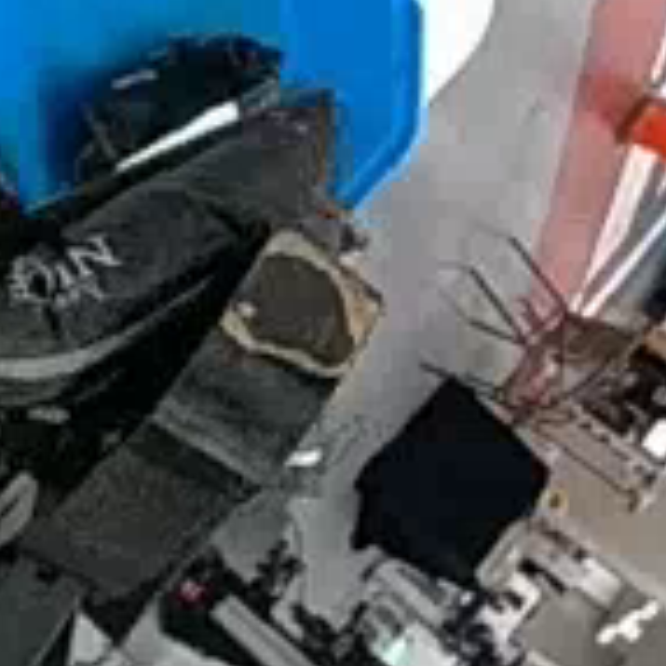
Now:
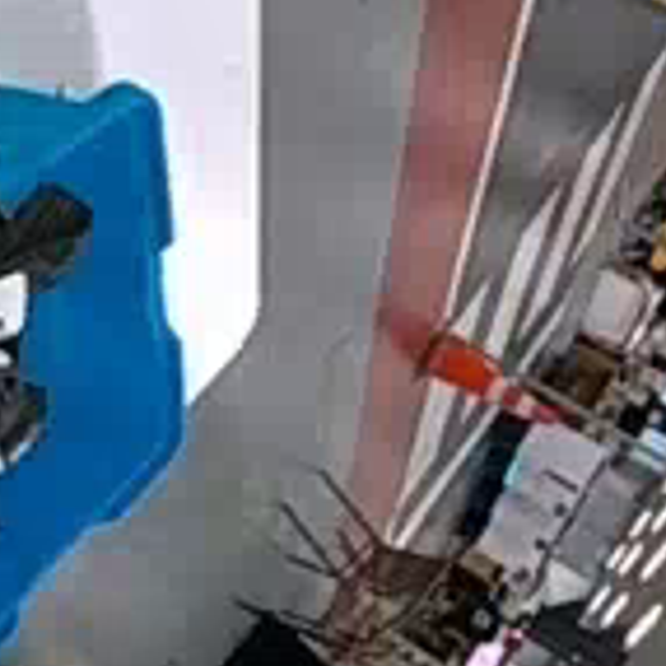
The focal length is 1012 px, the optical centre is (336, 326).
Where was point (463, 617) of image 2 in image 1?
[643, 392]
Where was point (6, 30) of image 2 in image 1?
out of view
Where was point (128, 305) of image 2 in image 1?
out of view
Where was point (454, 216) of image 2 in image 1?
out of view
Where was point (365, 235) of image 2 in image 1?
out of view
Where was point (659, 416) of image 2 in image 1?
out of view
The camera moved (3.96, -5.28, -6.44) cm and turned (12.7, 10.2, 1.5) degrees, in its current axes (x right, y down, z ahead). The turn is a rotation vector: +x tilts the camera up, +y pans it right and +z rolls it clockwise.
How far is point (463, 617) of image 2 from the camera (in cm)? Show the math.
Match in image 1: (643, 392)
Lens distortion: small
With the camera's turn undone = (643, 392) rotated by (-12.7, -10.2, -1.5) degrees = (466, 612)
Shift in y = 612 - 617 = -5 px, too small to triangulate
Estimated depth: about 840.9 cm
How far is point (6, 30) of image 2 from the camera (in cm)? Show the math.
Match in image 1: out of view, so can't triangulate
Estimated depth: about 45.2 cm
